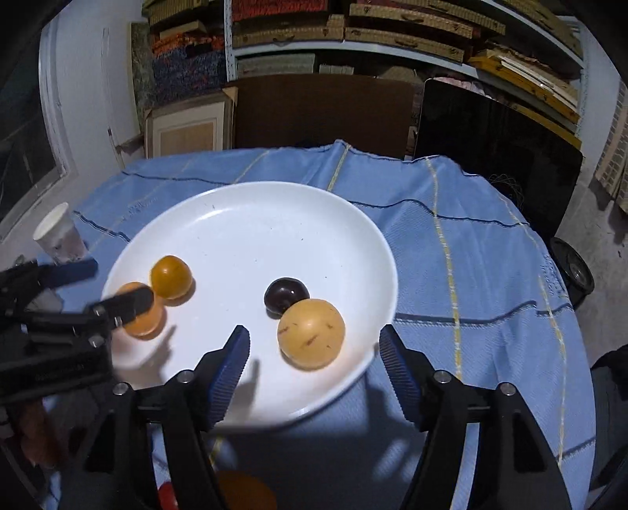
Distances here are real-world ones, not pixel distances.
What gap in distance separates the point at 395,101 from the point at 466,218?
2.834ft

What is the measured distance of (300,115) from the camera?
37.80 inches

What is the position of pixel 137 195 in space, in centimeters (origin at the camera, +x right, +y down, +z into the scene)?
(-32.4, -13.1, 33.9)

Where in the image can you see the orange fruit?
(143,320)

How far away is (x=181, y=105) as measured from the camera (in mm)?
935

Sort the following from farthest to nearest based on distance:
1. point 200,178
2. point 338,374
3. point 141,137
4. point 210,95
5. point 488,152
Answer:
1. point 141,137
2. point 210,95
3. point 488,152
4. point 200,178
5. point 338,374

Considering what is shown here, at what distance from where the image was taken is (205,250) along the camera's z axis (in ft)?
0.756

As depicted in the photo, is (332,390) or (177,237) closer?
(332,390)

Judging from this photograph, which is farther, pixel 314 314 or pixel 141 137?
pixel 141 137

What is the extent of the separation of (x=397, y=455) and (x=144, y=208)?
1.425ft

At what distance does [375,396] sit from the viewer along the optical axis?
0.145 m

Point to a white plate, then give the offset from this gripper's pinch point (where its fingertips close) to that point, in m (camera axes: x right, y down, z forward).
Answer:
(251, 219), offset (-0.073, -0.090, 0.129)

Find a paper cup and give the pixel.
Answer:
(59, 235)

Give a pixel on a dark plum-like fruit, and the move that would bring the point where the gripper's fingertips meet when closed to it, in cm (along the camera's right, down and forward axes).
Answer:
(285, 294), offset (-2.1, -1.8, 3.5)

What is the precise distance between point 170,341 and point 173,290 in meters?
0.042

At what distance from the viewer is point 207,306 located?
187 millimetres

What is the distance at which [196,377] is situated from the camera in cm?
7.2

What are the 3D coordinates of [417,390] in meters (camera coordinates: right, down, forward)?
(0.035, 0.043, 0.070)

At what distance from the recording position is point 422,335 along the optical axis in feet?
0.578

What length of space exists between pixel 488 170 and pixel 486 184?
714 millimetres

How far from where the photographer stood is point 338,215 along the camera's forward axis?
23.7 centimetres

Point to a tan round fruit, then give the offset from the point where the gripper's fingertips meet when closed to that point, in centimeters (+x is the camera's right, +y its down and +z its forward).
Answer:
(311,333), offset (-0.4, 0.1, 0.6)
